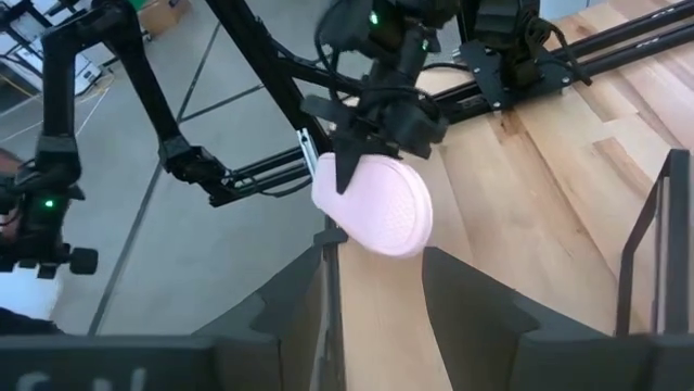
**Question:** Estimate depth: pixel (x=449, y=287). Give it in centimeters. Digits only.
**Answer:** 8.6

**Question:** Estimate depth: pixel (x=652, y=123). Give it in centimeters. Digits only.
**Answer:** 48.1

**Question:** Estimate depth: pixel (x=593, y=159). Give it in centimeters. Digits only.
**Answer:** 48.5

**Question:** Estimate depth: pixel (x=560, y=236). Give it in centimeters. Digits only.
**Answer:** 44.4

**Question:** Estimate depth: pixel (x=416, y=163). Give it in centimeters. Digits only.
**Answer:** 61.2

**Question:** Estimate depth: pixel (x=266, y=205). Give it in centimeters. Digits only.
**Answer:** 208.6

